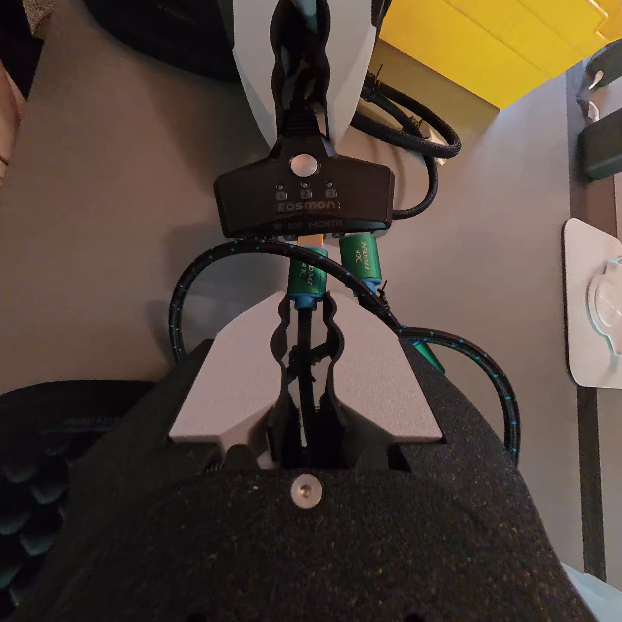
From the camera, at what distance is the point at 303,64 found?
0.637ft

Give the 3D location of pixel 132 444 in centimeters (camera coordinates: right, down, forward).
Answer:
(-4.2, 3.1, 6.1)

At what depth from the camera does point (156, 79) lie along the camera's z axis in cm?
18.0

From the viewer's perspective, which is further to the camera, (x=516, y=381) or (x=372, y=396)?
(x=516, y=381)

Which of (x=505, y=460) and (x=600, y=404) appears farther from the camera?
(x=600, y=404)

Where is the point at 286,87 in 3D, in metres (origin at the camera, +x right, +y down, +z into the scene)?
(-0.020, -0.179, 0.209)

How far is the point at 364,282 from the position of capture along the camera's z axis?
0.432 feet

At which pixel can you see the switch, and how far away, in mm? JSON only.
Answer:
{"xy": [303, 195], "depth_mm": 135}

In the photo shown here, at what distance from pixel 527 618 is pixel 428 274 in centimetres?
25.0

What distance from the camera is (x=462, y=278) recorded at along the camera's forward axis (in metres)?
0.274

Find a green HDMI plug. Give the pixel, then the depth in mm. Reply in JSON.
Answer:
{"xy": [307, 269], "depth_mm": 129}

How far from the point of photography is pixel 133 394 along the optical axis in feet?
0.490

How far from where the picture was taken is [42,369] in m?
0.144

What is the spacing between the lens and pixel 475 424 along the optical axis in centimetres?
6.7

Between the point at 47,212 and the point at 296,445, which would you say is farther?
the point at 47,212

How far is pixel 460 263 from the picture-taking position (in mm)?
275

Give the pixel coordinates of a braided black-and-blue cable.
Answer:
[215, 256]

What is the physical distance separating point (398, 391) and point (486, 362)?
7.5 centimetres

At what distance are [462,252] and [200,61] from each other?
281 millimetres

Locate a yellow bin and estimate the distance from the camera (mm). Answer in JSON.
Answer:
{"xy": [488, 43], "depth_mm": 250}

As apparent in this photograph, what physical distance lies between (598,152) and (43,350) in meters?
0.650
